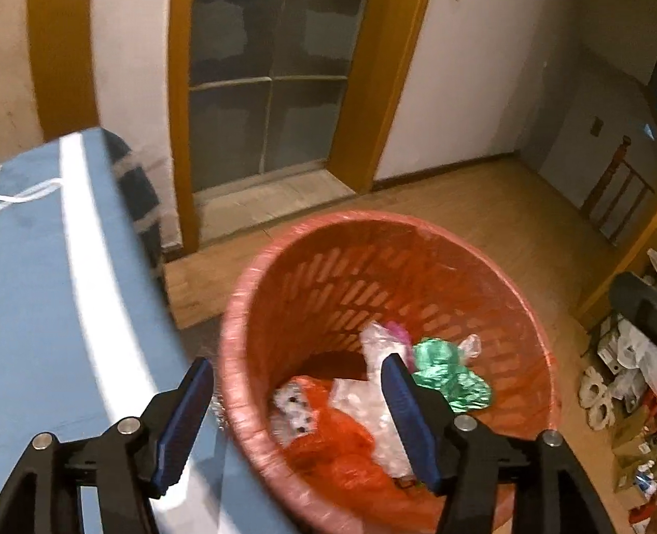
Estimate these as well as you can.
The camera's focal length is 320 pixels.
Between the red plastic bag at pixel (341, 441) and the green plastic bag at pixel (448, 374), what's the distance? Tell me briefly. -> Straight line: 12 cm.
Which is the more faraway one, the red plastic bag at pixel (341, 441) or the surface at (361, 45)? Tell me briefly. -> It would be the surface at (361, 45).
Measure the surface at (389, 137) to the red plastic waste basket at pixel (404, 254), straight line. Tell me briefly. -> Straight line: 140 cm.
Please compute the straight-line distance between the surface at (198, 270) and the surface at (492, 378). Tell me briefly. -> About 111 cm, straight-line.
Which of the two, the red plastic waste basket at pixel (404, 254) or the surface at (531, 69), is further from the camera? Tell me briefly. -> The surface at (531, 69) is deeper.
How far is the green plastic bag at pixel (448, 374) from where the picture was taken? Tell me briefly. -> Its depth is about 29 cm.
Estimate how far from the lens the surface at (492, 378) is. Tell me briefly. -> I'd say 29 cm.
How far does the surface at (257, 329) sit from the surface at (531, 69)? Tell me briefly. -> I get 324 cm.
